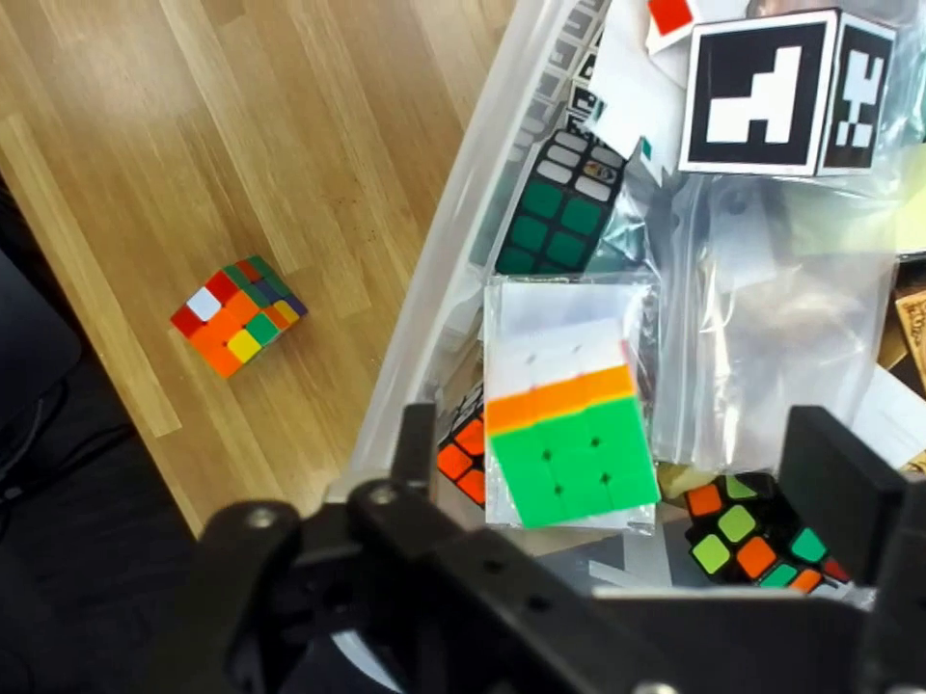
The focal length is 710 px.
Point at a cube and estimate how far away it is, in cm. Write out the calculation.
Pixel: (245, 309)
Edges: (196, 348), (278, 278)
Span in pixels = sqrt((278 - 196)^2 + (348 - 278)^2) = 108 px
Real span: about 7.2 cm
Distance = focal length * real span / span in pixels = 710 * 7.2 / 108 = 47.3 cm
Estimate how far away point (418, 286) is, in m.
0.210
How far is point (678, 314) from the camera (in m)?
0.306
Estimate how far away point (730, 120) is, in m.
0.266
